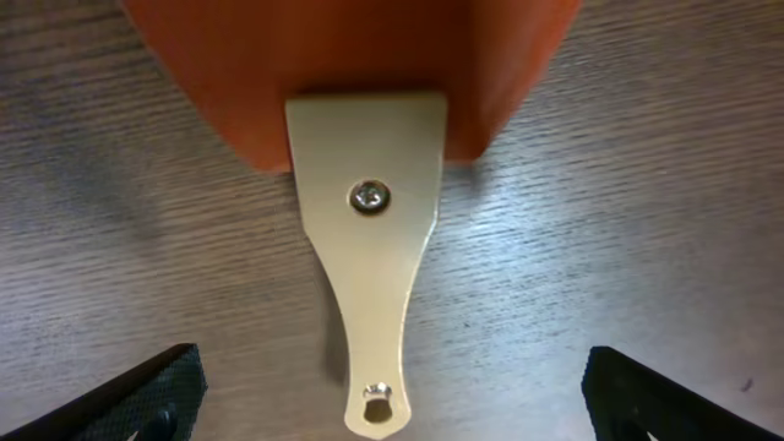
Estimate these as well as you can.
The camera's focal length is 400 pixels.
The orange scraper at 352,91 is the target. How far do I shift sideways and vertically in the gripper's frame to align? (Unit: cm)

0.8 cm left and 6.1 cm up.

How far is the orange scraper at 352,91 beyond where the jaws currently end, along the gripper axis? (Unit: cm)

1.5 cm.

